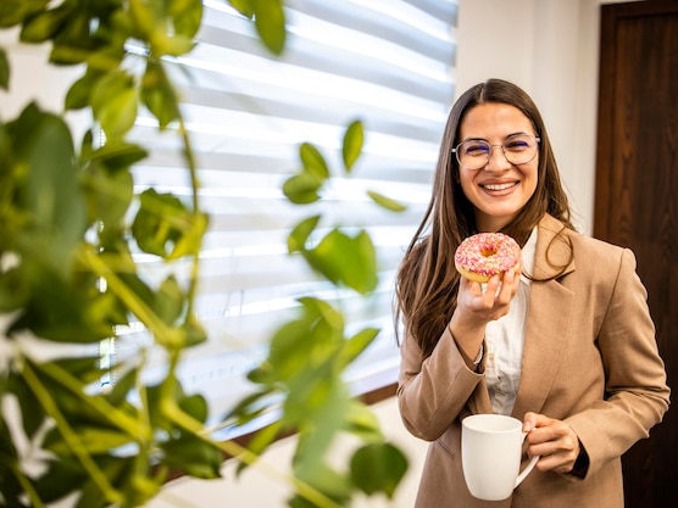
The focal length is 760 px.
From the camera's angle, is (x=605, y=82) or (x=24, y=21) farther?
(x=605, y=82)

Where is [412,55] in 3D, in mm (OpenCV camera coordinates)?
(261, -704, 2684)

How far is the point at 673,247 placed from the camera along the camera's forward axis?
10.6ft

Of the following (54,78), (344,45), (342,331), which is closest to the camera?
(342,331)

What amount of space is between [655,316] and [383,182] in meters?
1.49

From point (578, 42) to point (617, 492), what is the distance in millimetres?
2428

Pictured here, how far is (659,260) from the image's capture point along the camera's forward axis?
10.7 ft

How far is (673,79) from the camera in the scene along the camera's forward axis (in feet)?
10.5

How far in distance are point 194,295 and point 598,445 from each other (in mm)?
1130

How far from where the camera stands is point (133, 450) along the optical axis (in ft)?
5.34

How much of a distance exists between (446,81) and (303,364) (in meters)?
2.65

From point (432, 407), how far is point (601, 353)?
1.18 ft

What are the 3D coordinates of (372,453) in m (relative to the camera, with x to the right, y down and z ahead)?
(0.02, 0.09, 0.35)

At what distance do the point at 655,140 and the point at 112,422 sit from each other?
3306mm

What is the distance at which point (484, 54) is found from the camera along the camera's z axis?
9.84 feet

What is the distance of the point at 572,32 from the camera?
3304mm

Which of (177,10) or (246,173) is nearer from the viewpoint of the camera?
(177,10)

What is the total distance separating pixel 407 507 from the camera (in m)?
2.69

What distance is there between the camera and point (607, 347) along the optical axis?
1456 millimetres

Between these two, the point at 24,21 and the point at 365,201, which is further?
the point at 365,201

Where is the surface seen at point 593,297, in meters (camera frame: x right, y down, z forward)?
(0.49, 0.08, 1.45)

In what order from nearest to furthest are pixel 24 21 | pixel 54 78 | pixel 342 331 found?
pixel 342 331 → pixel 24 21 → pixel 54 78

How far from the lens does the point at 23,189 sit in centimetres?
28
